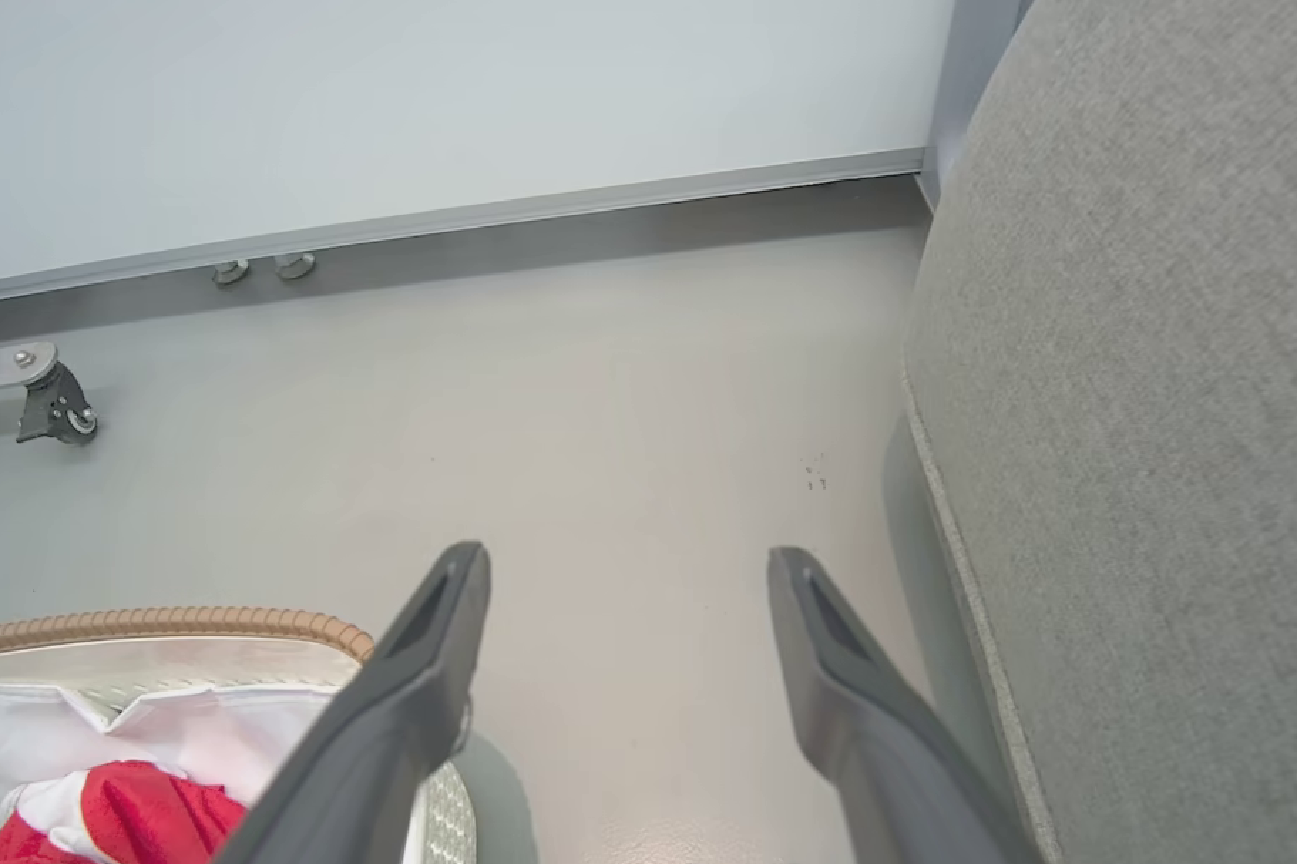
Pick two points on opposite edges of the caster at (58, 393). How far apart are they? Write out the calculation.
Actual size ≈ 6.3 cm
Edge pixels: (56, 438), (60, 362)
Size in the image = √((60 − 56)² + (438 − 362)²) = 76 px
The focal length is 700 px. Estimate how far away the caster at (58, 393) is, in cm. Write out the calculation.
Distance = focal length × actual size / size in the image = 700 × 6.3 / 76 = 58.0 cm
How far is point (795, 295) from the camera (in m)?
0.559
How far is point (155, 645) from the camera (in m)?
0.306
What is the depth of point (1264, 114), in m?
0.144
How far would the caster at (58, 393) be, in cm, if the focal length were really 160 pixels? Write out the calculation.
Distance = focal length × actual size / size in the image = 160 × 6.3 / 76 = 13.3 cm
